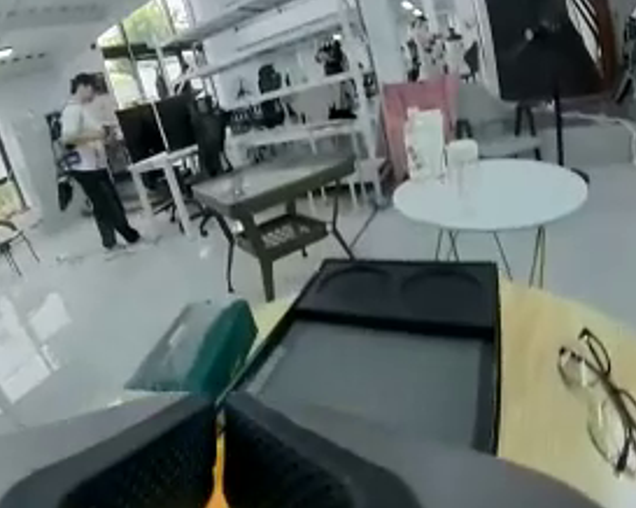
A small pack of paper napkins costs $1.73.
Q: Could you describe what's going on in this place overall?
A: This is a bright indoor room with a glossy pale floor, tables, monitors and white shelving along the back. A person in a light top and dark trousers stands on the left near the monitors. In the foreground, a black tray and a pair of glasses rest on a light wooden surface, with dark gripper jaws at the bottom edge.
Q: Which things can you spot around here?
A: I can see a black tray, a green box-like item, eyeglasses, a white table, a dark table with a lower shelf, monitors, white shelving, chairs and a person.
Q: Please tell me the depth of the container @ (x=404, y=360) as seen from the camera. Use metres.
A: 0.32 metres
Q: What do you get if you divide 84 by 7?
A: 84 divided by 7 is 12.
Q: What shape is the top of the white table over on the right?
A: The white tabletop is round.
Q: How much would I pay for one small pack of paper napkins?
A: One small pack of paper napkins costs $1.73.
